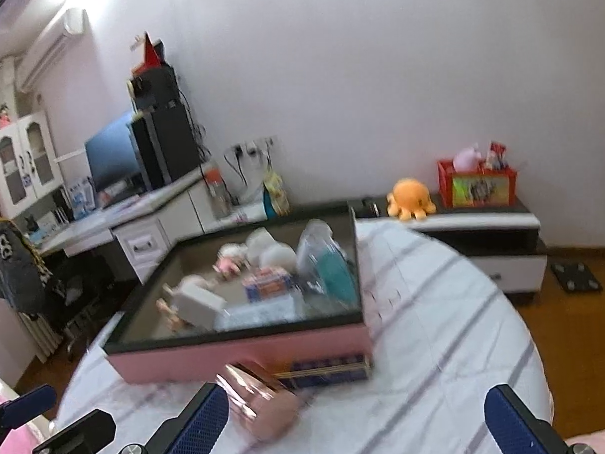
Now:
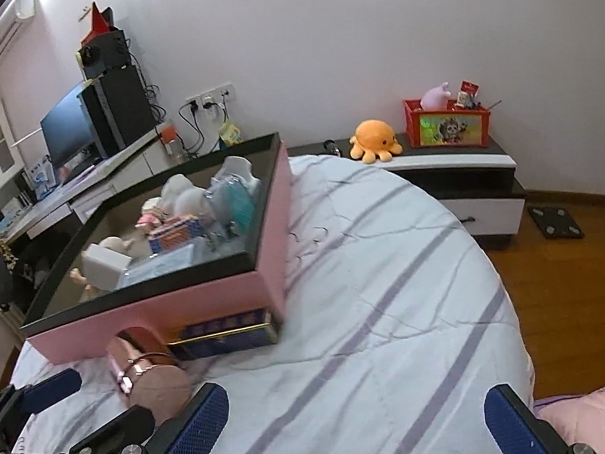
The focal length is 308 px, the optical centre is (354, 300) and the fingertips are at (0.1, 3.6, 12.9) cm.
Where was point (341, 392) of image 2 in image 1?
[423, 414]
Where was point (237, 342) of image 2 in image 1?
[339, 377]
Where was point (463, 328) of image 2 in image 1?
[506, 370]
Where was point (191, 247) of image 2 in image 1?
[292, 299]
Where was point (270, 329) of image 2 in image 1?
[367, 369]
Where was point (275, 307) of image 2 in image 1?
[370, 353]
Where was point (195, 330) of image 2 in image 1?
[303, 366]
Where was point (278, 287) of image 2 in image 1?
[370, 337]
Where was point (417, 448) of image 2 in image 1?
[478, 450]
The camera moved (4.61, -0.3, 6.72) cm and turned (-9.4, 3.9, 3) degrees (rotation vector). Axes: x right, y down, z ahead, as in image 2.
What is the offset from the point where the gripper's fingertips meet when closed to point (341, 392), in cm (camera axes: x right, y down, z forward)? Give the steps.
Same point in image 1: (423, 414)
Lens distortion: too large to triangulate
Depth by eye: about 15.6 cm
Right of the camera = (x - centre x) * depth / focal length = (341 - 354) * 15.6 / 308 = -0.7 cm
Down from the camera = (y - centre y) * depth / focal length = (392 - 300) * 15.6 / 308 = 4.7 cm
Offset = (right, down, depth) - fingertips = (-0.7, 4.7, 15.6) - (0.1, 3.6, 12.9) = (-0.8, 1.1, 2.7) cm
Would the fingertips close on that exact spot? no
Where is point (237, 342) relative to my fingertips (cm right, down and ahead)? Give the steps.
Same point in image 1: (339, 377)
Lens distortion: too large to triangulate
Depth by eye: about 18.0 cm
Right of the camera: about -7.2 cm
Down from the camera: about 2.6 cm
Offset = (right, down, depth) - fingertips = (-7.2, 2.6, 18.0) - (0.1, 3.6, 12.9) = (-7.3, -1.0, 5.1) cm
Would the fingertips close on that exact spot? no
